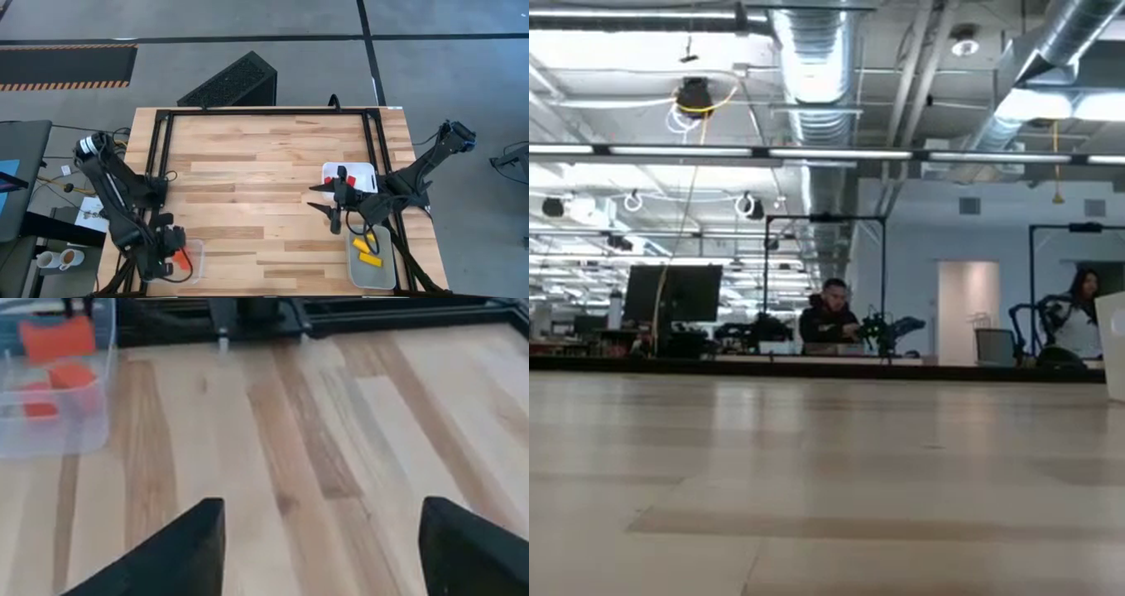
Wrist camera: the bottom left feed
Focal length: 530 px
The arch @ (56,336) sits 628 millimetres from the camera.
The spot at pixel (234,363) is at a depth of 683 millimetres.
The spot at pixel (242,585) lies at roughly 431 millimetres from the camera.
